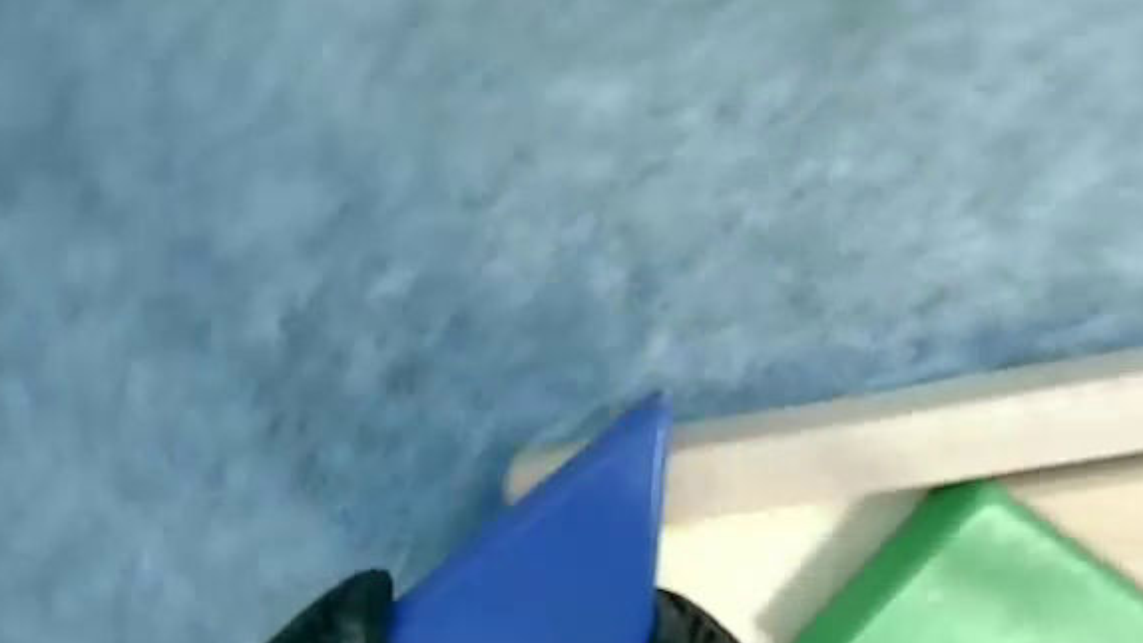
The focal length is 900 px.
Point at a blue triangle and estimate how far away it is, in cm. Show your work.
Pixel: (524, 636)
Edges: (398, 603), (650, 630)
Apparent size = √((650 - 398)² + (630 - 603)²) = 253 px
Real size ≈ 3.1 cm
Depth = focal length × real size / apparent size = 900 × 3.1 / 253 = 11.0 cm
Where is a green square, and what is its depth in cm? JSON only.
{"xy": [980, 640], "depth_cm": 11.7}
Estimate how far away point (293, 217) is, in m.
0.111
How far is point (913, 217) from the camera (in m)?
0.107
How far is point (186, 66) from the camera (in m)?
0.105
